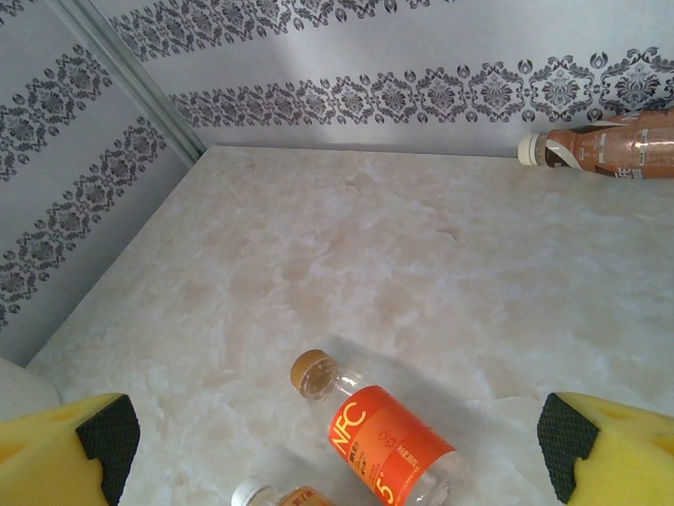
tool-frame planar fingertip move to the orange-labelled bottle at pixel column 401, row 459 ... 4.1 centimetres right, then 15.5 centimetres down.
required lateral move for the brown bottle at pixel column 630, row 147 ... Right.
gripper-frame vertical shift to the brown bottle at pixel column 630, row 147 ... 0.6 centimetres up.
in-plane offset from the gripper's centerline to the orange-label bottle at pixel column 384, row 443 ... 3.1 centimetres right, then 15.5 centimetres down.
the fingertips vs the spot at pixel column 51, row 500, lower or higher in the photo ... Higher.
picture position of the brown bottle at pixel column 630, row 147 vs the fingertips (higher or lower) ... Higher.
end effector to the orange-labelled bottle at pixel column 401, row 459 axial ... 11.0 centimetres.
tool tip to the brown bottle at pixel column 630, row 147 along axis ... 28.3 centimetres.
